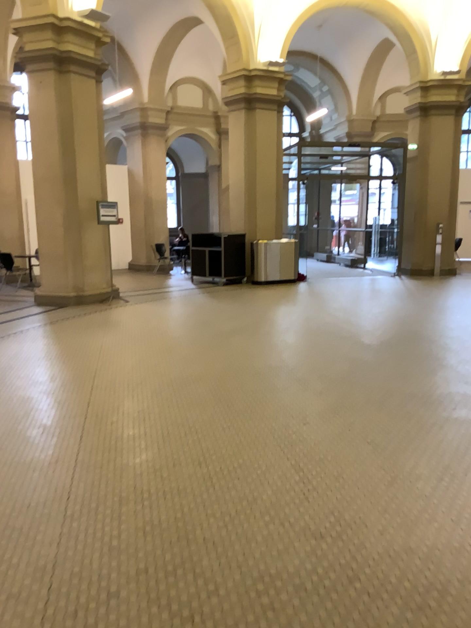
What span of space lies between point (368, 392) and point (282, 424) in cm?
102

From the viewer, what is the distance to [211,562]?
2281 millimetres

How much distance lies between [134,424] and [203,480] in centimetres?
101

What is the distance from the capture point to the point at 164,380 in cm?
479

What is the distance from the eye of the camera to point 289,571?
87.1 inches

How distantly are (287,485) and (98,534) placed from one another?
3.43ft

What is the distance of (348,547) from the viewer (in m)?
2.38

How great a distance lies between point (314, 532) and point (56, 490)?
1441 millimetres

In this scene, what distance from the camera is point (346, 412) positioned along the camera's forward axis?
4004 millimetres

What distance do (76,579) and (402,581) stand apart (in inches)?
53.7

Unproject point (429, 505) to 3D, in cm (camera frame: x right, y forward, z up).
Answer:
(101, 272, -101)

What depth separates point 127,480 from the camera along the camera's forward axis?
3000mm

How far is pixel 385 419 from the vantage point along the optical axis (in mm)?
3852

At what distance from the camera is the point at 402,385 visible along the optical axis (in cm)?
459

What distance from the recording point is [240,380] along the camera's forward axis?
4.79 metres

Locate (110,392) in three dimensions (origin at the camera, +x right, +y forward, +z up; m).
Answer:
(-1.09, 4.47, -0.69)

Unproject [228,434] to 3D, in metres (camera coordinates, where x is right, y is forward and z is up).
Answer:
(-0.06, 3.62, -0.85)
